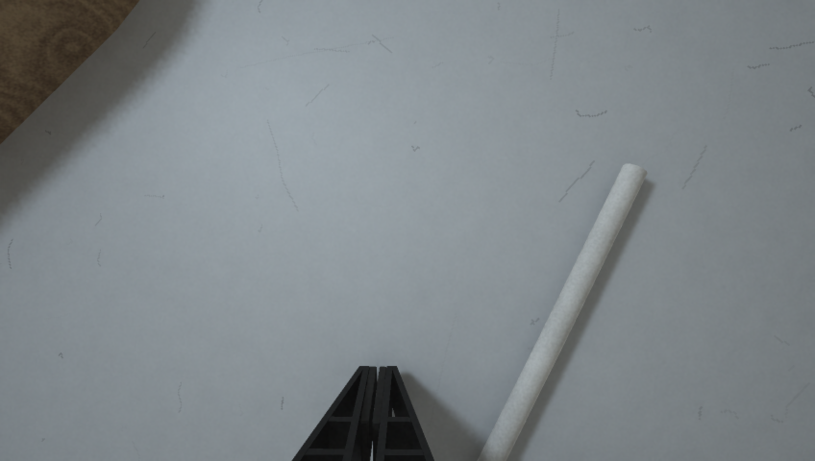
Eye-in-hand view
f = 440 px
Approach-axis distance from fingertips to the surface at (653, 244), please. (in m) approx. 0.006 m
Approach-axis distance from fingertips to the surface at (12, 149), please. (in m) approx. 0.057 m
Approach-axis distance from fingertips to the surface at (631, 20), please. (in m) approx. 0.031 m
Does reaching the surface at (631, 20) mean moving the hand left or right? right
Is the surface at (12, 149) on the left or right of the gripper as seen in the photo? left
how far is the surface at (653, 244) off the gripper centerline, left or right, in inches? right 3.2 in
